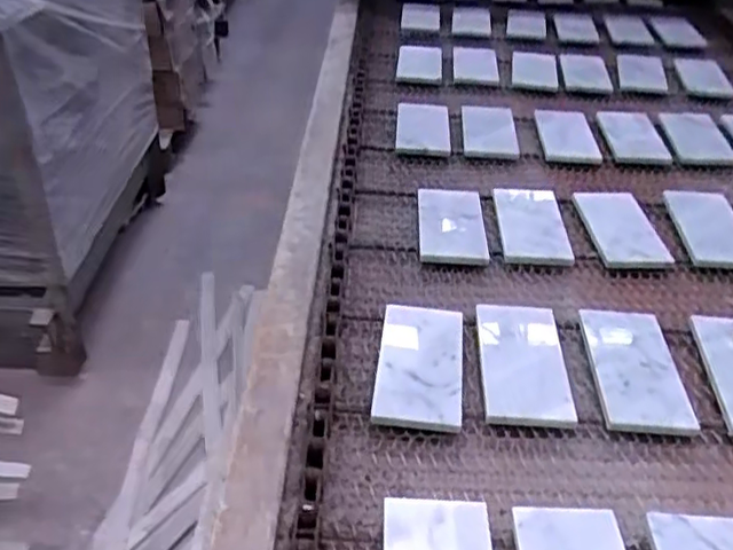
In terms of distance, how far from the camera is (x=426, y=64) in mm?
1484

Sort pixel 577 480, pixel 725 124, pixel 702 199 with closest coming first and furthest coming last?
1. pixel 577 480
2. pixel 702 199
3. pixel 725 124

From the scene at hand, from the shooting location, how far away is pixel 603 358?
0.755m

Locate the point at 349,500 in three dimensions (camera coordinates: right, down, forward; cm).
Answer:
(-1.3, 18.1, 60.4)

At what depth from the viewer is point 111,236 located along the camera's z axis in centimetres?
219.4

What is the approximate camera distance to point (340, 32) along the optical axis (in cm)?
168.8

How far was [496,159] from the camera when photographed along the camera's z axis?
113.5 cm

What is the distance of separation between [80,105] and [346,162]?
815 mm

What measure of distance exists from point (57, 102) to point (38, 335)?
0.529m

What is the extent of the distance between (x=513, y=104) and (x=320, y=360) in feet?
2.741

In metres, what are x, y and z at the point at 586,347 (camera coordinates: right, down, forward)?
(0.227, 0.075, 0.775)

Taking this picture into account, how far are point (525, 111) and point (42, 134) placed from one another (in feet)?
2.973

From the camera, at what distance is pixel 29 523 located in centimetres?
145.7

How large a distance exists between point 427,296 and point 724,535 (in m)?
0.379

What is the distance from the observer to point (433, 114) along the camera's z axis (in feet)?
4.197

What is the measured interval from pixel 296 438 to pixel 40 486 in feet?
3.782

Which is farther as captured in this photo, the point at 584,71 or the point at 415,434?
the point at 584,71

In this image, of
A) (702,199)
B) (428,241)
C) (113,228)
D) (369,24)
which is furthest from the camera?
(113,228)

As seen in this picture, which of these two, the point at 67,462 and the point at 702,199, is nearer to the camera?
the point at 702,199

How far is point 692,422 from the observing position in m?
0.672

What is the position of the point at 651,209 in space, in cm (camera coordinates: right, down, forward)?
(39.3, -9.1, 103.9)

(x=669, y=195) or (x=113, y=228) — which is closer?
(x=669, y=195)

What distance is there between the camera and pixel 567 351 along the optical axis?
76.7cm
